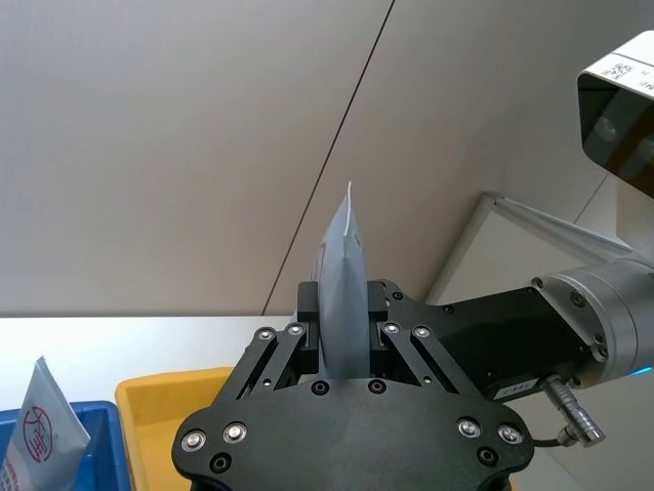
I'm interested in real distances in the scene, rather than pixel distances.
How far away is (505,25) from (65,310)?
0.92 metres

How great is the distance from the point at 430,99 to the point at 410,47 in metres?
0.12

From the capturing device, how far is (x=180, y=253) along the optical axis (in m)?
0.65

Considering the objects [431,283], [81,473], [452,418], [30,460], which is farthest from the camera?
[431,283]

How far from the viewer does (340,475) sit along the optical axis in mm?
93

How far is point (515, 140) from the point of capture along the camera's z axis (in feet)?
3.26

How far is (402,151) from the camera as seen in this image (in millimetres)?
806

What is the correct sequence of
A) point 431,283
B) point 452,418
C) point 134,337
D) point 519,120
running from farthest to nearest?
point 431,283 > point 519,120 > point 134,337 > point 452,418

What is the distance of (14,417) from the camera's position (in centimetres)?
37.2

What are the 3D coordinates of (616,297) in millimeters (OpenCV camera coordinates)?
(132, 24, 183)

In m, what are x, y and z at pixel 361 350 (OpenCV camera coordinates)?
(0.012, 0.037, 0.145)

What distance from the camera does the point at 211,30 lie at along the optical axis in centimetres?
51.4

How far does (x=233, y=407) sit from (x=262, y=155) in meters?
0.57

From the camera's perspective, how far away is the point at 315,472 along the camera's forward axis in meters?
0.09

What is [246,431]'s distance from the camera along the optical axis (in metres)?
0.10

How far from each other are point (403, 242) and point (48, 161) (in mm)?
720

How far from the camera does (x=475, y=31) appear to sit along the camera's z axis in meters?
0.74

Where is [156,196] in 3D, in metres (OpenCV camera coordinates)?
(-0.247, -0.071, 0.581)

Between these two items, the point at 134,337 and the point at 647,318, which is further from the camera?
the point at 134,337

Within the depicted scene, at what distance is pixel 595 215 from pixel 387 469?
5.933ft

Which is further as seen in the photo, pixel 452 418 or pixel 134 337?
pixel 134 337

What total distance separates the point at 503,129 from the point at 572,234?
286 mm

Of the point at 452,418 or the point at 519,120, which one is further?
the point at 519,120
